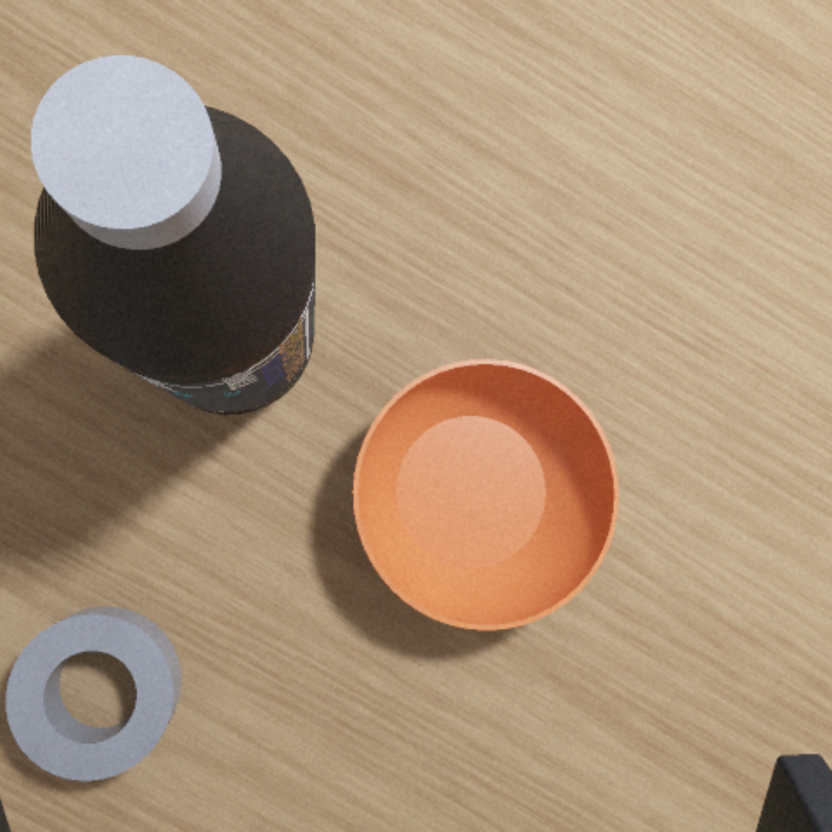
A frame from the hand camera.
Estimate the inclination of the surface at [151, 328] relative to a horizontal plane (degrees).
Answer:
62°.
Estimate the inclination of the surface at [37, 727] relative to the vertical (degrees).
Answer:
90°.
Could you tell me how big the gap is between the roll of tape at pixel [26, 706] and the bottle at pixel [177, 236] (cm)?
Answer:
8.0 centimetres.
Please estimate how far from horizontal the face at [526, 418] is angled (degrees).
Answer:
44°.
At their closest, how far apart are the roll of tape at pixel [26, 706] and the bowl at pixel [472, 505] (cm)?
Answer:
8.1 centimetres.
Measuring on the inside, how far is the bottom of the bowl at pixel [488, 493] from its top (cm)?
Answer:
3.1 centimetres.
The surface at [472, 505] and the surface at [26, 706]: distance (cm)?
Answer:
17.5 centimetres.
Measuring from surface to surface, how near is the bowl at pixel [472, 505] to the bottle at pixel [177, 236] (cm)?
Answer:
3.2 centimetres.
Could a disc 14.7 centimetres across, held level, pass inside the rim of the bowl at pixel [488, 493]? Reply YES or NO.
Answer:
NO.
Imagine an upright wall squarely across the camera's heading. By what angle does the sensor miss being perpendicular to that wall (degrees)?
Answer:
8°.
